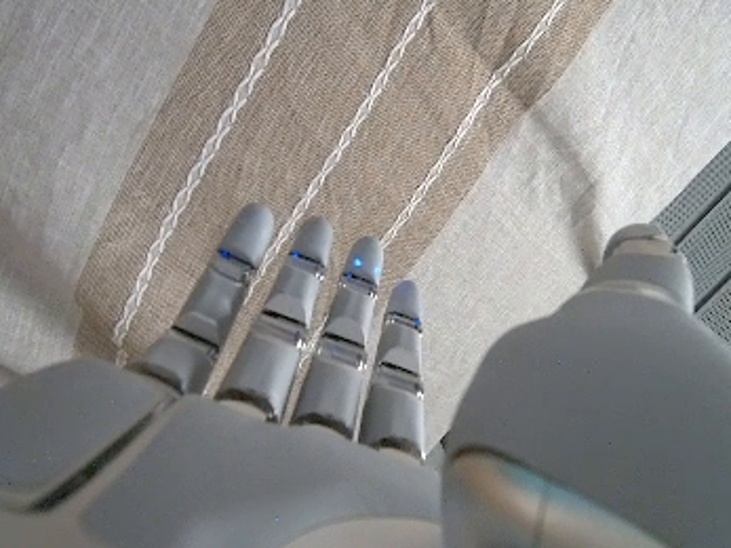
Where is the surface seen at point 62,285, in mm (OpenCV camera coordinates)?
(-315, 13, 507)

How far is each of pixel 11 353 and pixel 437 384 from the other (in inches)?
20.86

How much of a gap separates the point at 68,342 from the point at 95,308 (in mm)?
70

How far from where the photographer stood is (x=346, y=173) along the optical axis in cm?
53.9

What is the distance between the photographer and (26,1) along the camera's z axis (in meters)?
0.419

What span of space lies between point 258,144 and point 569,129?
36.3cm

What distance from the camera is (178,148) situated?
48.9 centimetres

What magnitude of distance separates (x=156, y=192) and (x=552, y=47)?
445mm

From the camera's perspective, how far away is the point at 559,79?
537mm

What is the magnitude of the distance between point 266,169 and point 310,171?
0.047 m

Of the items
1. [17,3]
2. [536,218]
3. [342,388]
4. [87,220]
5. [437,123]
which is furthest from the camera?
[536,218]

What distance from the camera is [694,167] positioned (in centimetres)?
63.9

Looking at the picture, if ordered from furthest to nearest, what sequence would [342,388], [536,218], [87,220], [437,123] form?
[536,218] > [437,123] > [87,220] > [342,388]

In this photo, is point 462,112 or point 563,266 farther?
point 563,266

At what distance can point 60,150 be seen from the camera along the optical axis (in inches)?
18.09

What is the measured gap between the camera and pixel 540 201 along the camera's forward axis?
0.608 meters

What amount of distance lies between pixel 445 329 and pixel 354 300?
1.712ft

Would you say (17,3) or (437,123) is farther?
(437,123)

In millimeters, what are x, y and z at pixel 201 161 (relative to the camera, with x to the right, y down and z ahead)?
(-166, -104, 498)

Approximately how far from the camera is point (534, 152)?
1.893 ft

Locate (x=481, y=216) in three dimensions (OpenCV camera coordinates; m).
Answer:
(0.150, -0.067, 0.599)

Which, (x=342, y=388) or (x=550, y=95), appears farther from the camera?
(x=550, y=95)

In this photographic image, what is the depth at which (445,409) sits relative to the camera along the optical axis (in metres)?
0.724
